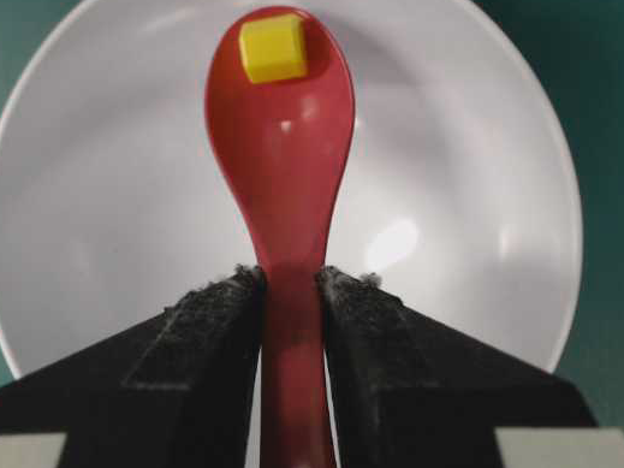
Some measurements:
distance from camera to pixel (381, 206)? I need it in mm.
The camera is 257 mm from pixel (381, 206).

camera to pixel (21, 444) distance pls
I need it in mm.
Close to 76 mm.

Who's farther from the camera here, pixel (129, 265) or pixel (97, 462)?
Pixel (129, 265), I'd say.

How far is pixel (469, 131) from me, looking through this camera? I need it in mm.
It's 232 mm away.

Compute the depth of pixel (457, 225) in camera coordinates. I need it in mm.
240 mm.

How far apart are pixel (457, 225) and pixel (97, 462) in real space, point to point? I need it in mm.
About 179 mm.

